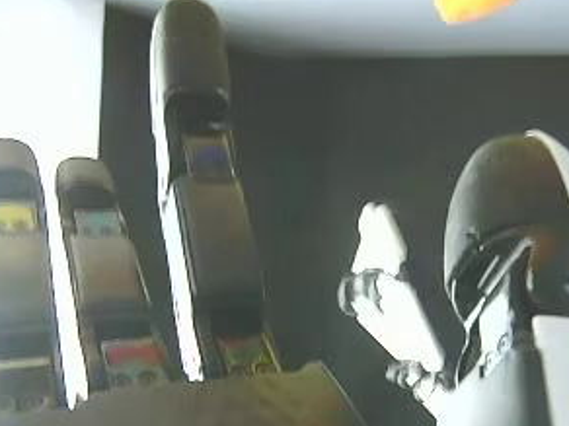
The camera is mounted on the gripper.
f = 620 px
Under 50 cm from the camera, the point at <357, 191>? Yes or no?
No
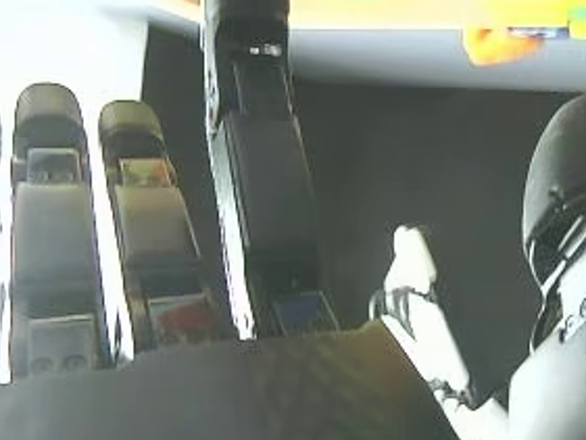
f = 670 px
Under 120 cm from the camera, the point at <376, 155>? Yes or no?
Yes
